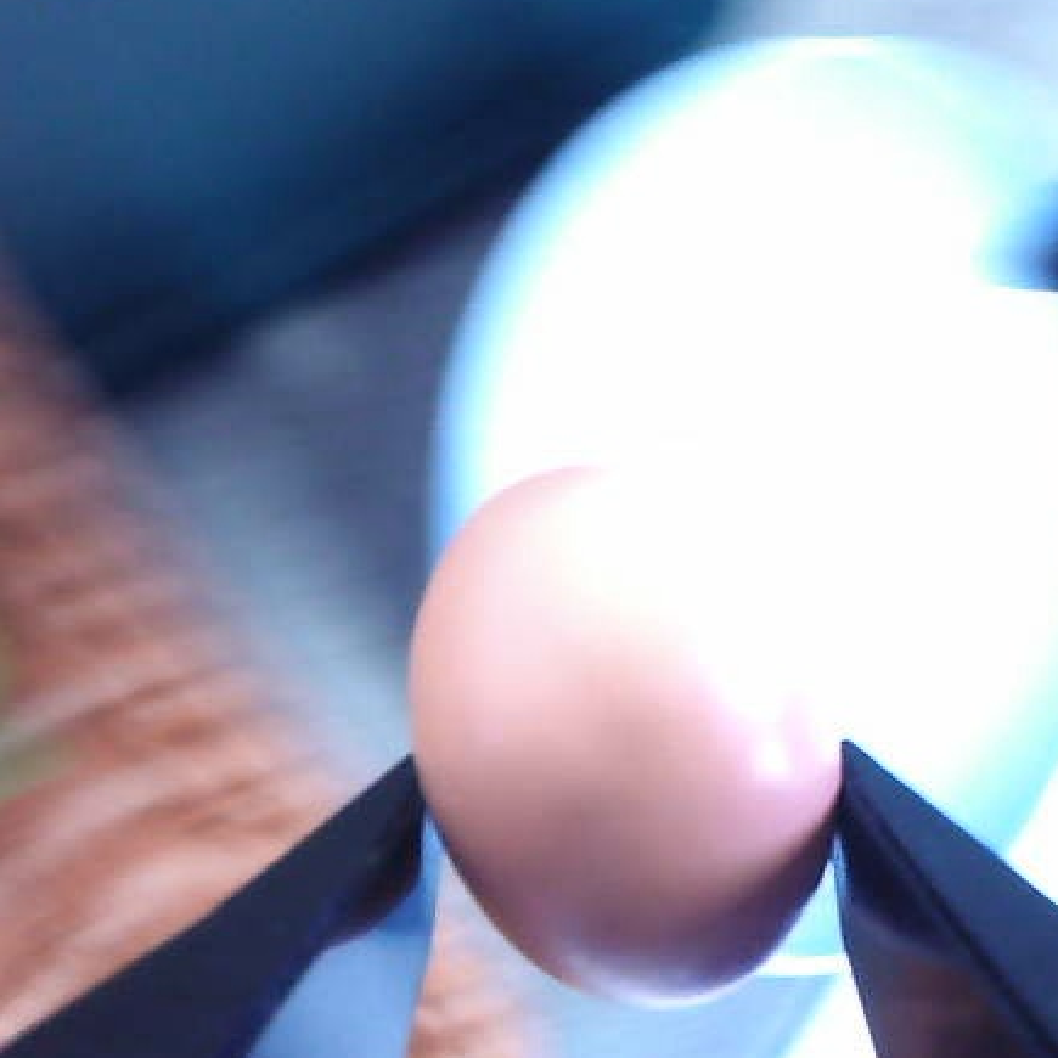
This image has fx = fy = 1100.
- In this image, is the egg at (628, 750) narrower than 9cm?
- Yes
